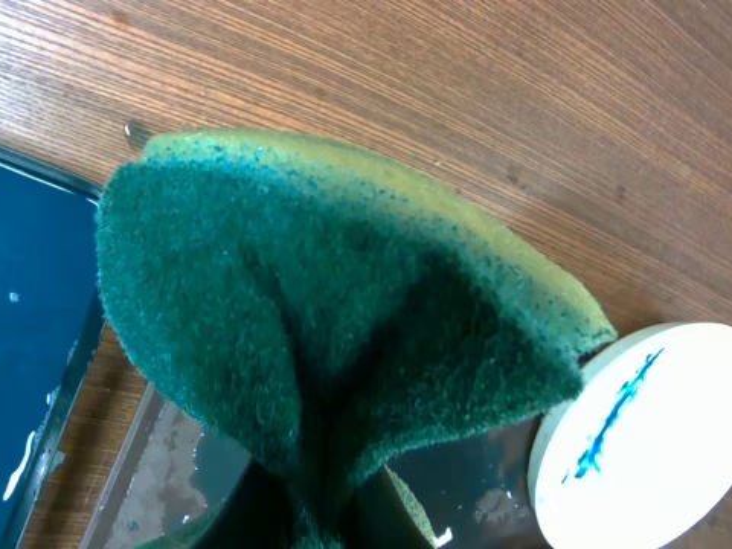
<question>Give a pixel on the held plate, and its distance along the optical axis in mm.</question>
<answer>no held plate in view</answer>
